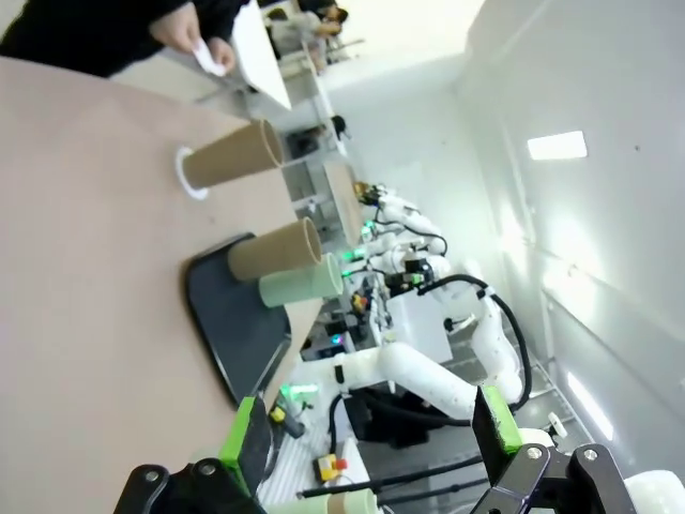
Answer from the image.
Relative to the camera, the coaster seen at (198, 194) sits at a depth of 64.8 cm.
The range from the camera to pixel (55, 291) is 30.4 cm.
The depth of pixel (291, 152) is 497.4 cm.
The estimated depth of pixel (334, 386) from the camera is 113.1 cm.
